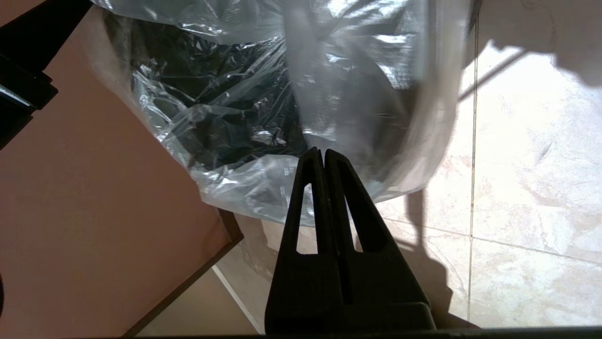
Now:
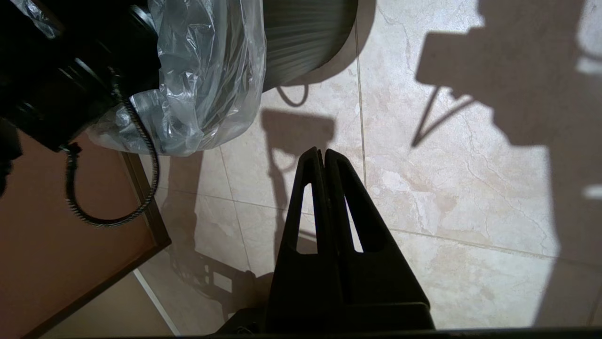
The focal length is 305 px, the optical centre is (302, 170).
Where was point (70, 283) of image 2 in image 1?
[160, 281]
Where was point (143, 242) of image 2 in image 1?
[219, 239]
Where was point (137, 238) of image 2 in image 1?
[213, 235]
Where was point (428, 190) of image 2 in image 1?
[560, 206]
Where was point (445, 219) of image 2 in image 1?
[580, 238]
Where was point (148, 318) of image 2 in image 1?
[223, 302]
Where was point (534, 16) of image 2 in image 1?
out of view
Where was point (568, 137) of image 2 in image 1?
out of view
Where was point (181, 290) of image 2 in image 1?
[254, 280]
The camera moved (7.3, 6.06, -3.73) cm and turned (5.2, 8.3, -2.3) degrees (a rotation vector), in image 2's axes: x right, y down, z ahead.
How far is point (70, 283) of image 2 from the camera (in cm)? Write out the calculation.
In image 1: (160, 281)
Lens distortion: small
With the camera's turn undone = (160, 281) rotated by (-5.2, -8.3, 2.3) degrees = (89, 317)
Disparity in y = 317 - 283 = 34 px
Pixels from centre = 317 - 170 = 147 px
Depth = (focal length * move down - pixels from centre * move ahead) / disparity = (305 * 6.06 - 147 * (-3.73)) / 34 = (1848.3 - (-548.31)) / 34 = 2396.61 / 34 = 70.5 cm
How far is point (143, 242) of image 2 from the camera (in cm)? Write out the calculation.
In image 1: (219, 239)
Lens distortion: small
With the camera's turn undone = (219, 239) rotated by (-5.2, -8.3, 2.3) degrees = (163, 269)
Disparity in y = 269 - 242 = 27 px
Pixels from centre = 269 - 170 = 99 px
Depth = (focal length * move down - pixels from centre * move ahead) / disparity = (305 * 6.06 - 99 * (-3.73)) / 27 = (1848.3 - (-369.27)) / 27 = 2217.57 / 27 = 82.1 cm
